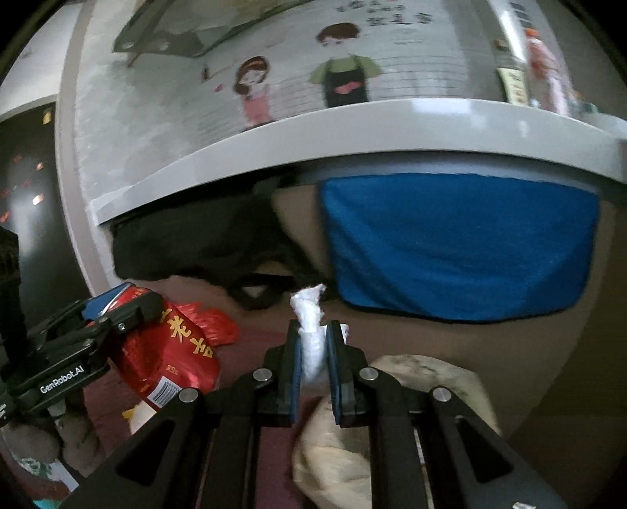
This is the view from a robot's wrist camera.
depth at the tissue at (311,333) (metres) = 0.108
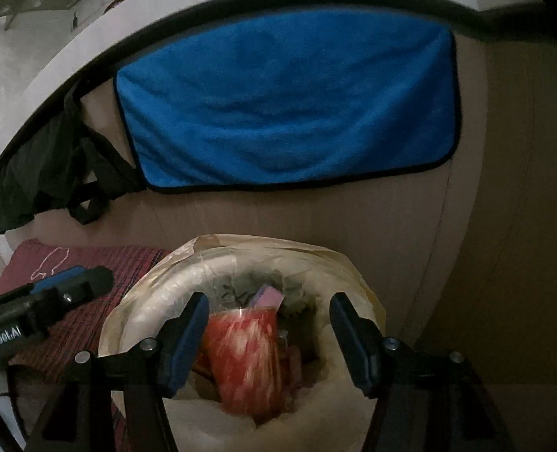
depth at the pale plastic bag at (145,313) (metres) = 0.210
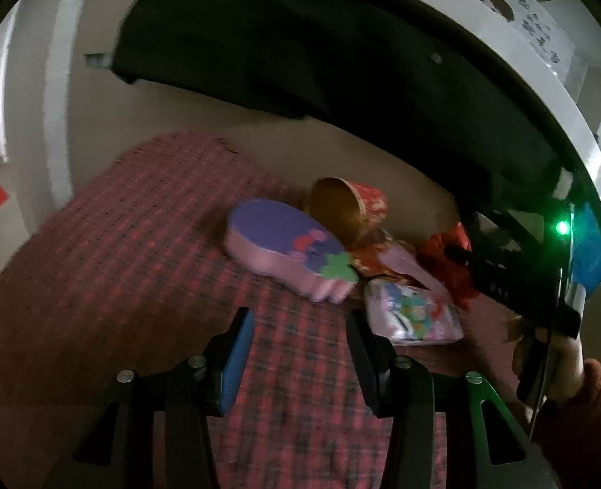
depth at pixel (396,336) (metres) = 0.172
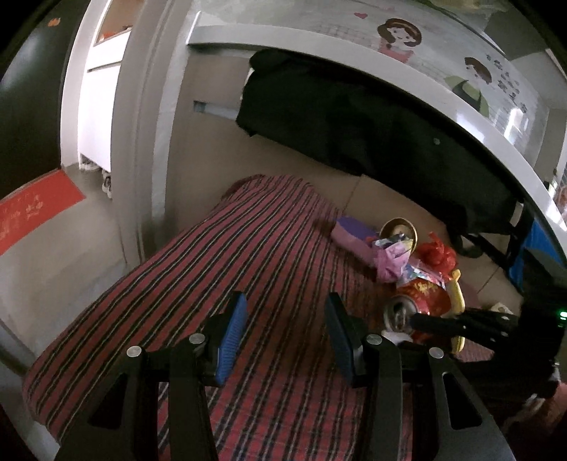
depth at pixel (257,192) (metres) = 0.368
